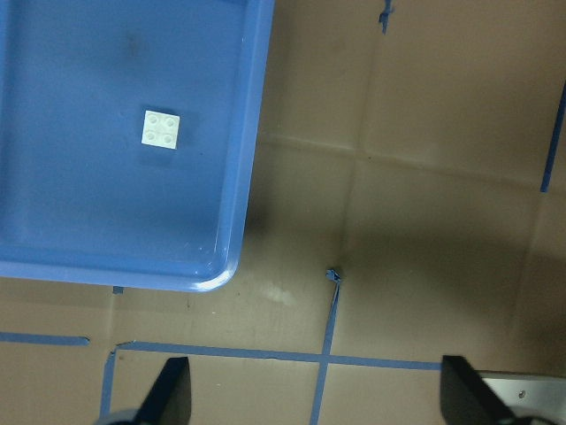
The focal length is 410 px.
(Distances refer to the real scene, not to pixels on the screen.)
The distance from the spot at pixel (x=378, y=68) to the spot at pixel (x=187, y=49) is 0.20 m.
The Euclidean distance from the spot at pixel (x=160, y=148) to the spot at pixel (x=460, y=324) measures 0.41 m.
The segment joining the spot at pixel (x=455, y=197) and the spot at pixel (x=24, y=89) has a length of 0.47 m.
Of the spot at pixel (x=460, y=324) and the spot at pixel (x=187, y=49), the lower depth value goes to the spot at pixel (x=187, y=49).
The camera sees the spot at pixel (x=455, y=197) at a depth of 0.48 m.
The scene depth at the spot at pixel (x=378, y=68) is 0.44 m.
How much farther the spot at pixel (x=370, y=282) is than the spot at pixel (x=24, y=89) from the camera: 0.10 m.
Measured from the camera, the spot at pixel (x=160, y=148) is 0.41 m away.
